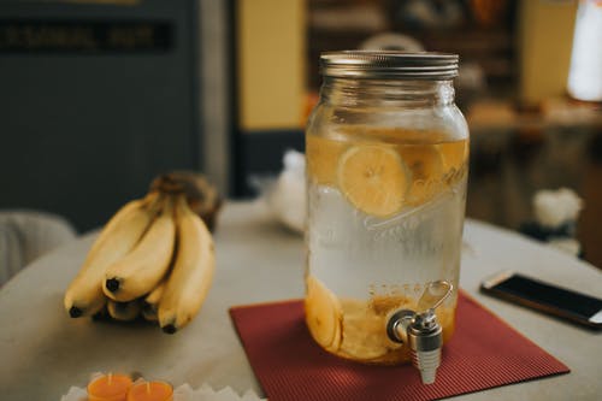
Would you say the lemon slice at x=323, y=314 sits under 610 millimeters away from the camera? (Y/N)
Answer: N
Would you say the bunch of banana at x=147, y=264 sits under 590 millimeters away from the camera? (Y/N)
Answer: N
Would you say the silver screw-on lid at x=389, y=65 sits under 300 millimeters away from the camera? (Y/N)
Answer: N
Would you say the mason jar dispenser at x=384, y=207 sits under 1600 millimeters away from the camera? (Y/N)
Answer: Y
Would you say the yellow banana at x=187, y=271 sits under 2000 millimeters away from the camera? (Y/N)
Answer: Y
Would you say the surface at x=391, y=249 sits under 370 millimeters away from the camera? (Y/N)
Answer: N
